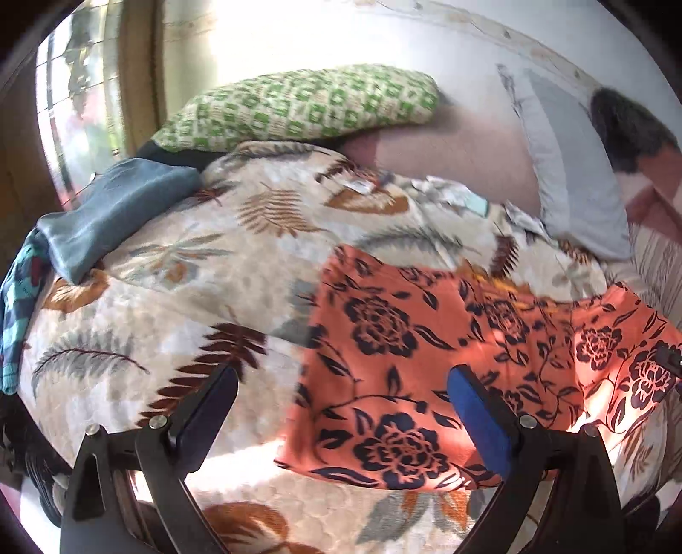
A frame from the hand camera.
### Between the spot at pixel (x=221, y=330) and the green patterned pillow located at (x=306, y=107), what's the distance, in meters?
0.475m

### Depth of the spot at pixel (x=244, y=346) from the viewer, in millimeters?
239mm

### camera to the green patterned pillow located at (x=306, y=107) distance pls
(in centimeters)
44.4cm

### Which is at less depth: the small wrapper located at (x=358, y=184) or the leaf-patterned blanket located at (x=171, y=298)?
the leaf-patterned blanket

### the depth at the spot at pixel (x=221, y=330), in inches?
9.5in

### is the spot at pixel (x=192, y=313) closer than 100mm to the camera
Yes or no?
no

